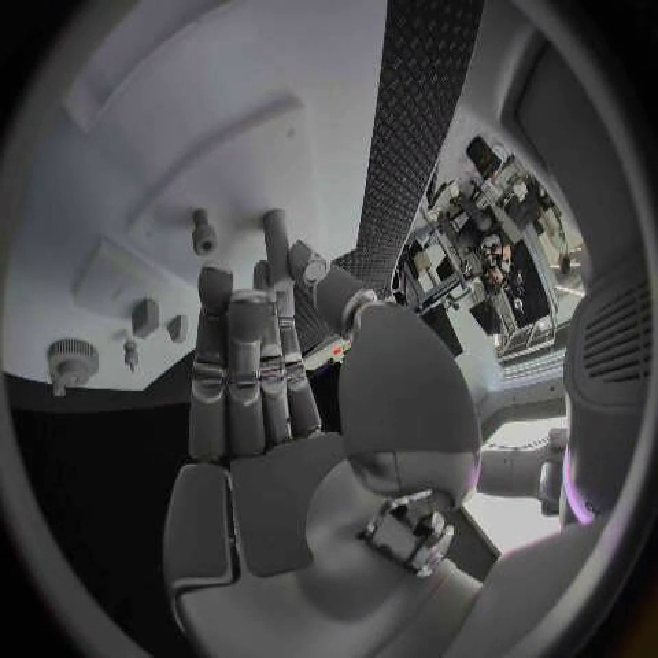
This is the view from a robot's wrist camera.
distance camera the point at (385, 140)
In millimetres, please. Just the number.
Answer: 113
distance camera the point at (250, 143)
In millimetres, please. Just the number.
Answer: 68
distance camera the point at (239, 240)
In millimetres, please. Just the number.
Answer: 121
